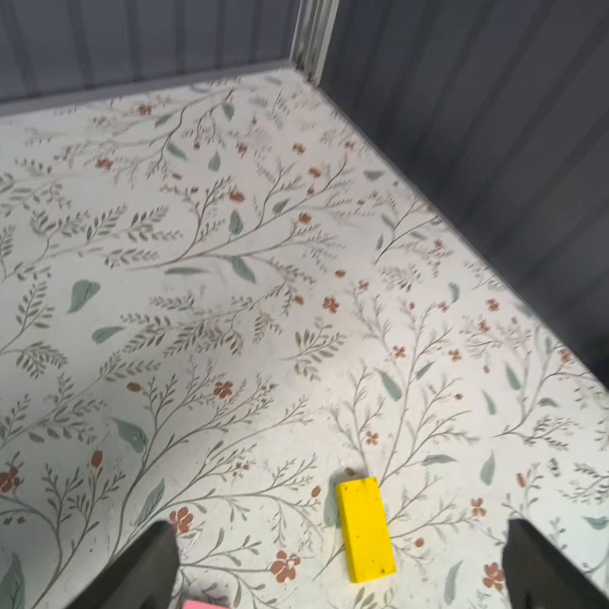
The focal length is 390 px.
what depth is the yellow block at (370, 556) at
Answer in centimetres. Return JSON. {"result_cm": 26.8}
Jaw opening for the yellow block at (370, 556), in centimetres? Return JSON. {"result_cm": 3.2}
